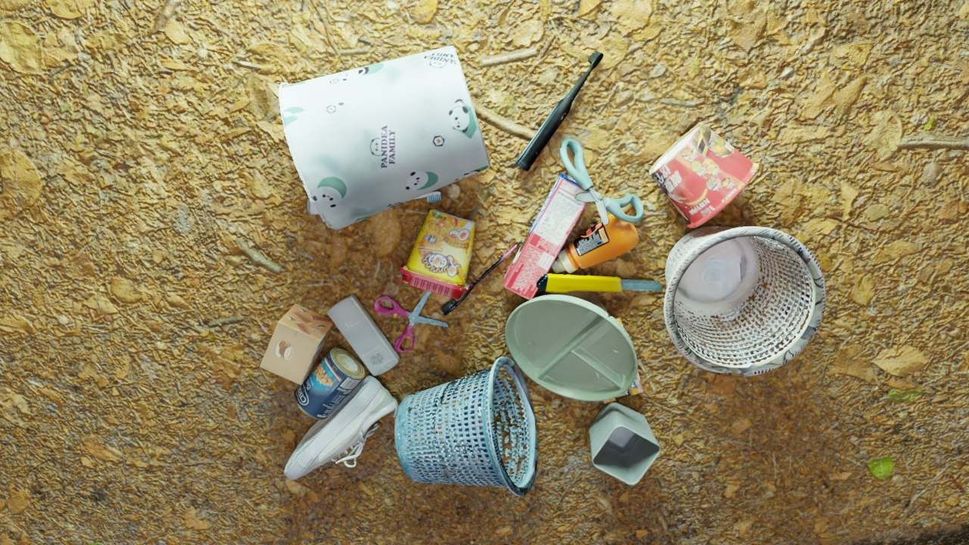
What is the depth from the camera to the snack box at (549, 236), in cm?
113.4
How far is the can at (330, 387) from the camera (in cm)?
122.0
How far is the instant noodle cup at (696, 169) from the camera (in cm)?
106.0
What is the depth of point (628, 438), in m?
1.161
